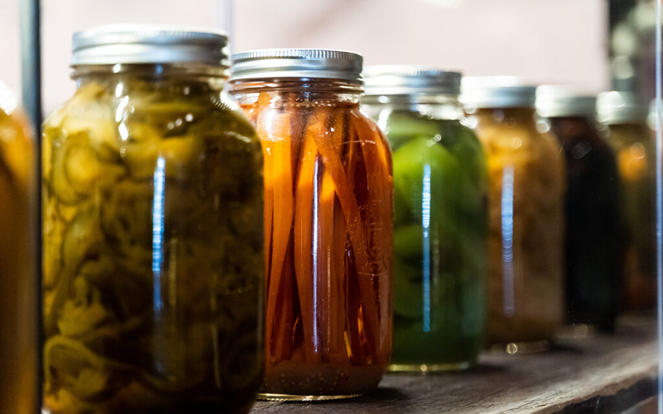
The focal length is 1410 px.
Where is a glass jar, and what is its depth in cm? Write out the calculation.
Position in the image: (320, 221)
Edges: (304, 49), (336, 396)
Span in the image = √((336 - 304)² + (396 - 49)²) = 348 px
Actual span ≈ 22.3 cm
Depth = focal length × actual span / span in the image = 1410 × 22.3 / 348 = 90.4 cm
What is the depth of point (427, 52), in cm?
134.4
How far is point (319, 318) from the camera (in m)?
0.892
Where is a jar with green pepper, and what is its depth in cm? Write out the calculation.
Position in the image: (434, 217)
Edges: (420, 69), (447, 368)
Span in the image = √((447 - 420)² + (368 - 69)²) = 300 px
Actual span ≈ 22.0 cm
Depth = focal length × actual span / span in the image = 1410 × 22.0 / 300 = 103.4 cm
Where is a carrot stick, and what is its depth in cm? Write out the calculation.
Position in the image: (337, 253)
Edges: (337, 359), (339, 108)
Span in the image = √((339 - 337)² + (359 - 108)²) = 251 px
Actual span ≈ 15.9 cm
Depth = focal length × actual span / span in the image = 1410 × 15.9 / 251 = 89.3 cm
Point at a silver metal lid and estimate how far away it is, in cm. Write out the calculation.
Position in the image: (149, 45)
Edges: (72, 45), (227, 44)
Span in the image = √((227 - 72)² + (45 - 44)²) = 155 px
Actual span ≈ 8.9 cm
Depth = focal length × actual span / span in the image = 1410 × 8.9 / 155 = 81.0 cm
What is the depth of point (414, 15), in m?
1.314
